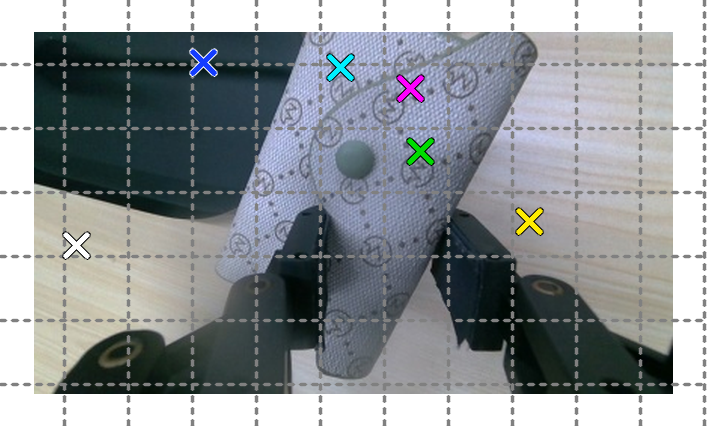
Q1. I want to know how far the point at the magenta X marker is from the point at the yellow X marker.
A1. 11.6 cm.

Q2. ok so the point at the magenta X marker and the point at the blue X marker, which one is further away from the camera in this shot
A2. The point at the blue X marker.

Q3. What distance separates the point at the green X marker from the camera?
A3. 8.3 cm.

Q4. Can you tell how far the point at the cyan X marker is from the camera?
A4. 8.8 cm.

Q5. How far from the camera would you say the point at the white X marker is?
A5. 25.3 cm.

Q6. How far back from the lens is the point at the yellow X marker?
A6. 16.2 cm.

